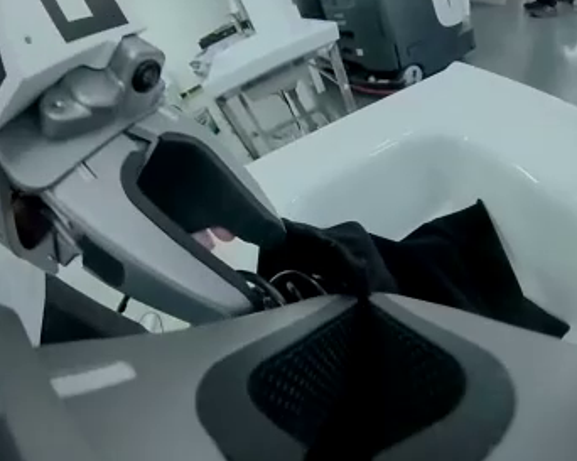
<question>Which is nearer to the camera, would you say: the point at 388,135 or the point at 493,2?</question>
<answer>The point at 388,135.</answer>
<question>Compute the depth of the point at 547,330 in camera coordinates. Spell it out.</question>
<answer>Seventeen centimetres.</answer>
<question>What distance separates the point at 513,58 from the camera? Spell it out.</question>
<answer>Eighty-nine centimetres.</answer>
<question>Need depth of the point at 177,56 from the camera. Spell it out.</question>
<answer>Four hundred nine centimetres.</answer>
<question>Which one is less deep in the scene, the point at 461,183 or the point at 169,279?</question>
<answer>The point at 169,279.</answer>
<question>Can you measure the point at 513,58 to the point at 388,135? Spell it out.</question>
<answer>One hundred fifty-nine centimetres.</answer>
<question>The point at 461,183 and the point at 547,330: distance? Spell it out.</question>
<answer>Nineteen centimetres.</answer>
